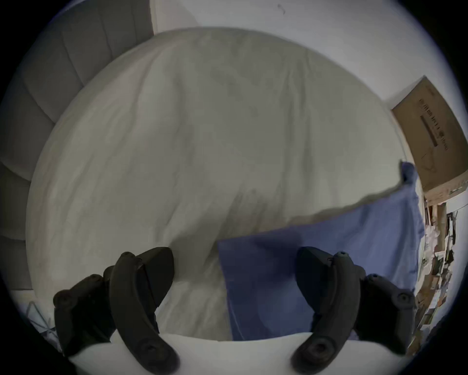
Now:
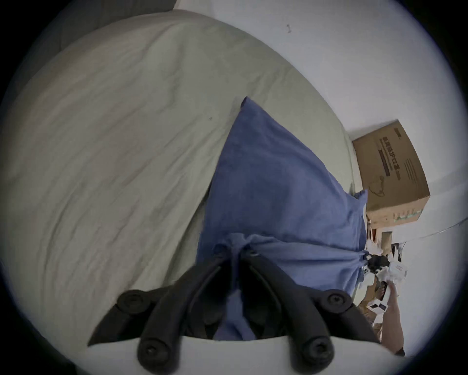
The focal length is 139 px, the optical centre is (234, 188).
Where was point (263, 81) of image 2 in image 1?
[294, 85]
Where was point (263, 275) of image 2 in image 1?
on the gripper
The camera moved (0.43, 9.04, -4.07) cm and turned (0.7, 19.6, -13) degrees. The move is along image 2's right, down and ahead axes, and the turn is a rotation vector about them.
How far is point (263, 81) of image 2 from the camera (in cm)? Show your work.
In image 1: (294, 85)
Lens distortion: too large to triangulate
Depth: about 24.0 cm
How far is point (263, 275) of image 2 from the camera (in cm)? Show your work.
In image 1: it moves with the camera, so can't triangulate
Depth: about 6.5 cm
